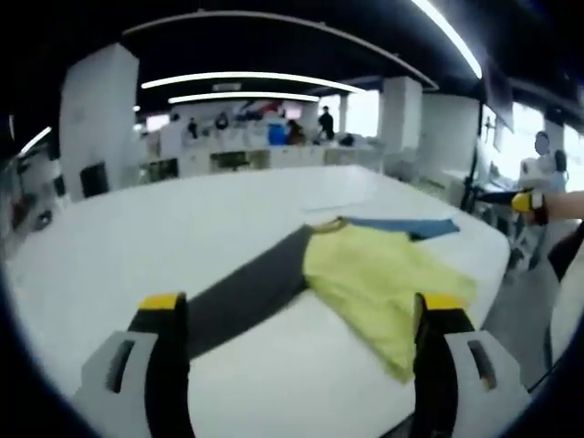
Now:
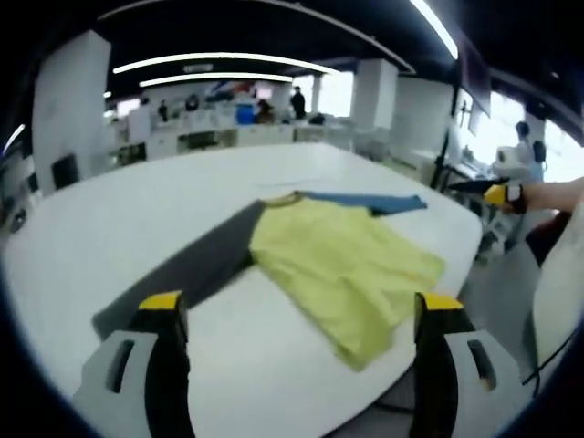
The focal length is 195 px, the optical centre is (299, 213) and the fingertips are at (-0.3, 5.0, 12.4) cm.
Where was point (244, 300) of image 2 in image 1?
[301, 322]
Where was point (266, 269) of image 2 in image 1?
[321, 293]
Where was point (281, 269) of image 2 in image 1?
[335, 293]
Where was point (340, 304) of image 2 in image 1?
[390, 324]
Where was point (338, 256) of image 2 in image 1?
[385, 280]
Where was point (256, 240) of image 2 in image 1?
[308, 265]
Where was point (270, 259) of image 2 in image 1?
[324, 284]
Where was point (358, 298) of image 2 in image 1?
[405, 319]
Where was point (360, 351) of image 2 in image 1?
[407, 366]
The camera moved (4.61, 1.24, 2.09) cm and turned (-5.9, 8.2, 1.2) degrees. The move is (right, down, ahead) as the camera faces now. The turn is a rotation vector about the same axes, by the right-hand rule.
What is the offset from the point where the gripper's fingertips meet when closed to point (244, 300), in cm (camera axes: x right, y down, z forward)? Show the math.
In image 1: (301, 322)
Lens distortion: too large to triangulate
Estimated depth ~ 24.9 cm
Right of the camera ~ -7.8 cm
Down from the camera ~ 12.3 cm
Offset = (right, down, depth) - fingertips = (-7.8, 12.3, 24.9) - (-0.3, 5.0, 12.4) = (-7.5, 7.3, 12.5) cm
If I closed now, would that point be between the fingertips? no
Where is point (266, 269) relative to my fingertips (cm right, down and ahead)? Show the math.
In image 1: (321, 293)
Lens distortion: too large to triangulate
Estimated depth ~ 29.7 cm
Right of the camera ~ -5.1 cm
Down from the camera ~ 8.9 cm
Offset = (right, down, depth) - fingertips = (-5.1, 8.9, 29.7) - (-0.3, 5.0, 12.4) = (-4.8, 3.9, 17.3) cm
If I closed now, would that point be between the fingertips? no
